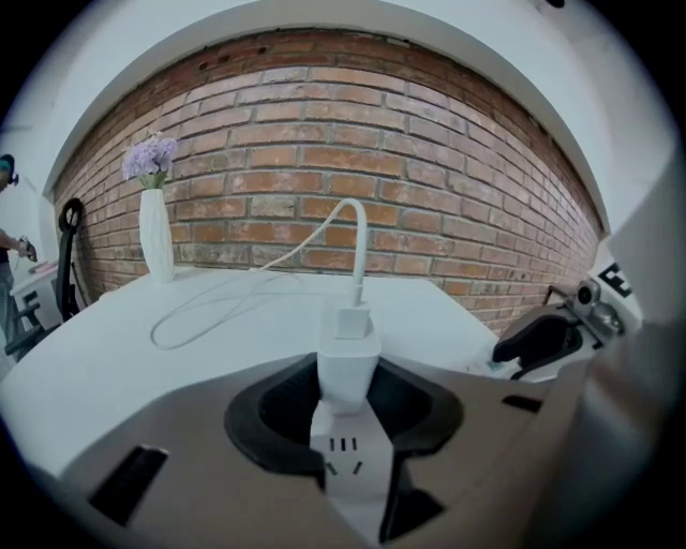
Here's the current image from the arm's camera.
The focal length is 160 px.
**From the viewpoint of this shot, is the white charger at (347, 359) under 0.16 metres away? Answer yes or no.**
yes

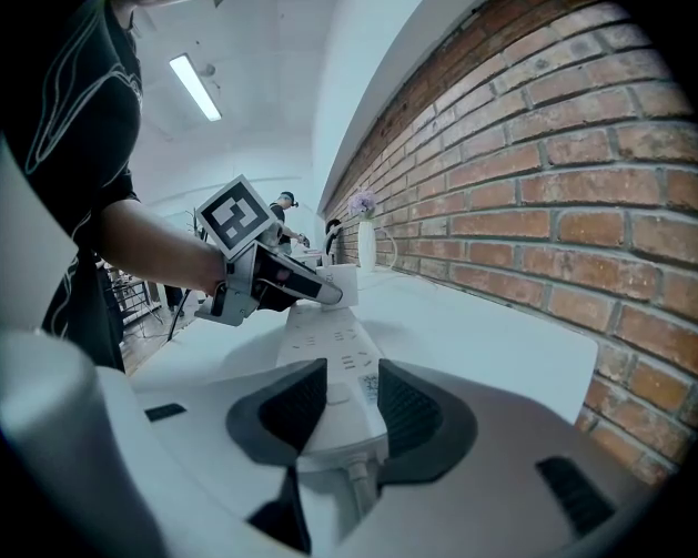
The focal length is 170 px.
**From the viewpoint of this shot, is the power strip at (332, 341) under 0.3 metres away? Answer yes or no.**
yes

